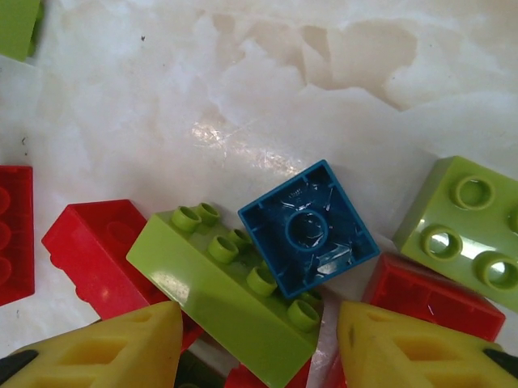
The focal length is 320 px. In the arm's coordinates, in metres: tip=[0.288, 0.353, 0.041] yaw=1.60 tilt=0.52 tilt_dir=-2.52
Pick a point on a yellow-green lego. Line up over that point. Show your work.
Yellow-green lego: pixel (205, 264)
Going straight down, the gripper lands at: (261, 317)
Error right in the image ≈ -0.017 m
Error up in the image ≈ 0.014 m
Image right, in the arm's axes = (cos(yaw), sin(yaw)) = (cos(1.60), sin(1.60)) = (-0.029, 1.000)
Image up, in the arm's axes = (-sin(yaw), cos(yaw)) = (-1.000, -0.029)
Move = error right * image right + error up * image up = -0.017 * (-0.029, 1.000) + 0.014 * (-1.000, -0.029) = (-0.014, -0.017) m
New position = tip + move = (0.288, 0.353) + (-0.014, -0.017) = (0.274, 0.336) m
Distance to move = sqrt((-0.014)^2 + (-0.017)^2) = 0.022 m
Lined up before the move (within 0.02 m)? 0.022 >= 0.02, so no
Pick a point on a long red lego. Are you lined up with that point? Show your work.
Long red lego: pixel (17, 226)
Going straight down, the gripper lands at: (261, 317)
Error right in the image ≈ -0.125 m
Error up in the image ≈ 0.020 m
Image right, in the arm's axes = (cos(yaw), sin(yaw)) = (cos(1.60), sin(1.60)) = (-0.029, 1.000)
Image up, in the arm's axes = (-sin(yaw), cos(yaw)) = (-1.000, -0.029)
Move = error right * image right + error up * image up = -0.125 * (-0.029, 1.000) + 0.020 * (-1.000, -0.029) = (-0.016, -0.126) m
New position = tip + move = (0.288, 0.353) + (-0.016, -0.126) = (0.272, 0.227) m
Distance to move = sqrt((-0.016)^2 + (-0.126)^2) = 0.127 m
Lined up (within 0.02 m)? 0.127 >= 0.02, so no
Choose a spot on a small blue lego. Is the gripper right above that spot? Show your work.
Small blue lego: pixel (308, 232)
Going straight down, the gripper lands at: (261, 317)
Error right in the image ≈ 0.013 m
Error up in the image ≈ 0.024 m
Image right, in the arm's axes = (cos(yaw), sin(yaw)) = (cos(1.60), sin(1.60)) = (-0.029, 1.000)
Image up, in the arm's axes = (-sin(yaw), cos(yaw)) = (-1.000, -0.029)
Move = error right * image right + error up * image up = 0.013 * (-0.029, 1.000) + 0.024 * (-1.000, -0.029) = (-0.024, 0.012) m
New position = tip + move = (0.288, 0.353) + (-0.024, 0.012) = (0.264, 0.365) m
Distance to move = sqrt((-0.024)^2 + 0.012^2) = 0.027 m
Lined up (within 0.02 m)? 0.027 >= 0.02, so no
